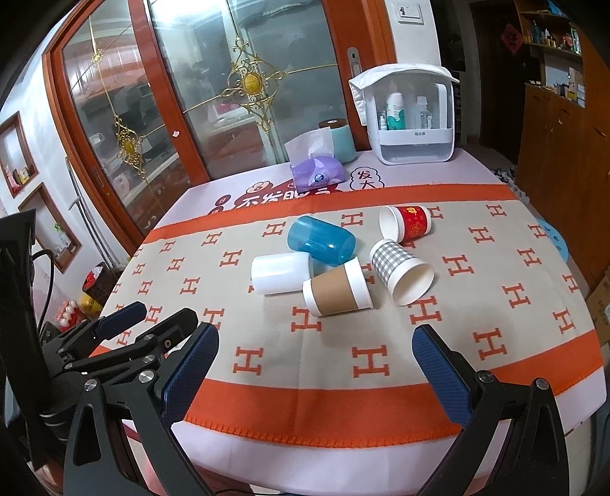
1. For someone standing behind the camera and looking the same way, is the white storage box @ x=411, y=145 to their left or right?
Right
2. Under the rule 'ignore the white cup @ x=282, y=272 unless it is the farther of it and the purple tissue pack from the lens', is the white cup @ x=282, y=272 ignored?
Yes
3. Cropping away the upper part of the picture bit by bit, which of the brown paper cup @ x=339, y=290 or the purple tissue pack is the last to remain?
The brown paper cup
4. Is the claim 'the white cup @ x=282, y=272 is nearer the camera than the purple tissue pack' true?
Yes
